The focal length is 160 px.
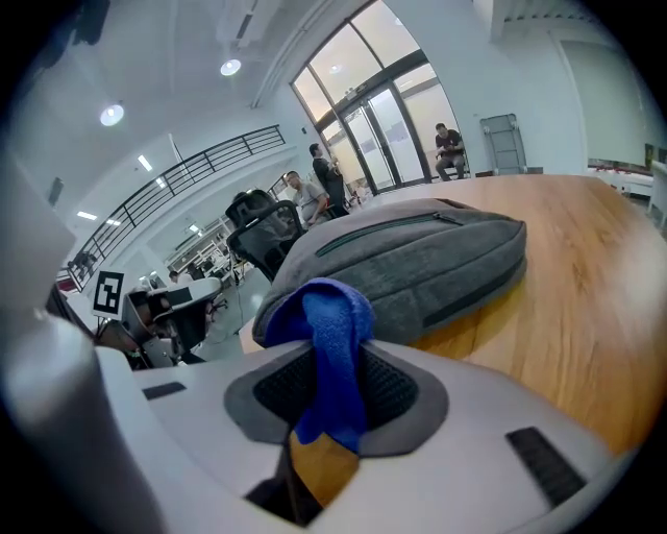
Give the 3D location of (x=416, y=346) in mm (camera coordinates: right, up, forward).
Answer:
(109, -114, 182)

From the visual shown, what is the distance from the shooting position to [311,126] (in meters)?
3.811

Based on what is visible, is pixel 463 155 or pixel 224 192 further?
pixel 224 192

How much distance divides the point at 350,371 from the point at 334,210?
2339 millimetres

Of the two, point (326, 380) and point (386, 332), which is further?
point (386, 332)

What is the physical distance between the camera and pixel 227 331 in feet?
6.547

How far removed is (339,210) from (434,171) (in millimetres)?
2593

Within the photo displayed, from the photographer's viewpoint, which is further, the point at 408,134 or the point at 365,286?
the point at 408,134

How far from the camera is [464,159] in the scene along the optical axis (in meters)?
2.017

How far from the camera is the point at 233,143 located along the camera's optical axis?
364.2 cm

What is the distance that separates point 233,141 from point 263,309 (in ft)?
19.402

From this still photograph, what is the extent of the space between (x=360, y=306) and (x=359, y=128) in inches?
186.72

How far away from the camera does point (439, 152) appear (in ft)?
7.429

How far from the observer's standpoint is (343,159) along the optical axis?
13.867 ft

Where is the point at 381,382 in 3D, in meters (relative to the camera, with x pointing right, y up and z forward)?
(0.026, -0.066, 0.072)

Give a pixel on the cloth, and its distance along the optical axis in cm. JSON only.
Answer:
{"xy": [328, 343], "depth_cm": 9.2}

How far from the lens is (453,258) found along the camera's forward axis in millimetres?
137

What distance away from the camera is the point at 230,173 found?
366.2 centimetres

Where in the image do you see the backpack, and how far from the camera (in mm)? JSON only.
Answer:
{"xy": [417, 260], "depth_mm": 146}
